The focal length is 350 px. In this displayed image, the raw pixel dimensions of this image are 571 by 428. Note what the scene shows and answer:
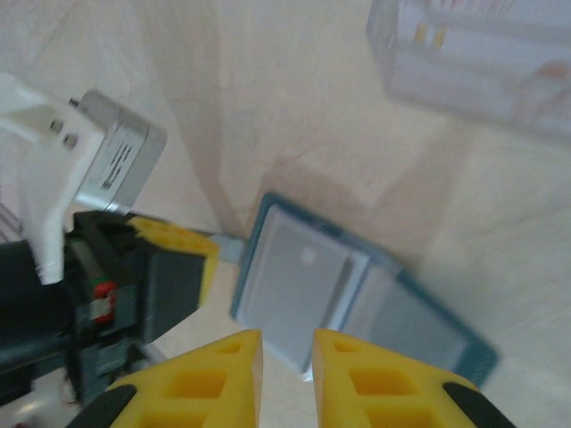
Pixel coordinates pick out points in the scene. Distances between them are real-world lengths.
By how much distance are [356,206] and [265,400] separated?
169mm

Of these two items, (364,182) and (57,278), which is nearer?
(57,278)

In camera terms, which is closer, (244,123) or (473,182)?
(473,182)

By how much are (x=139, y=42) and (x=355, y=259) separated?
0.243 meters

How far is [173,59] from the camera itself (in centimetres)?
26.3

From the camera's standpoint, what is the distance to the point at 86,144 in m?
0.131

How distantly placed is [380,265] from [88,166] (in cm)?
14.8

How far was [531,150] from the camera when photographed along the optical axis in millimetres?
150

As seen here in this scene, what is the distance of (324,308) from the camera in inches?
8.19

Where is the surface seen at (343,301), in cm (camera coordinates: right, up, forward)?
(3.6, -5.0, 20.3)

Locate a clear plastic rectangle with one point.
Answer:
[482, 62]

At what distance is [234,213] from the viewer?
0.831ft

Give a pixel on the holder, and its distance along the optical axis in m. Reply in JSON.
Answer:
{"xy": [303, 285], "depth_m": 0.214}

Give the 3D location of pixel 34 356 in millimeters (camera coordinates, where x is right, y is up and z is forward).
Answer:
(-105, -60, 148)

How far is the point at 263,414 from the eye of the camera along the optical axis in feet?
0.881

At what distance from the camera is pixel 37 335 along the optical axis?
0.475 ft

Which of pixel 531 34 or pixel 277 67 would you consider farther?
pixel 277 67

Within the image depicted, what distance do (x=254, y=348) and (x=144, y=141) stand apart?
0.103 meters

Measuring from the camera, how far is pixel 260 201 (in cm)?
23.9
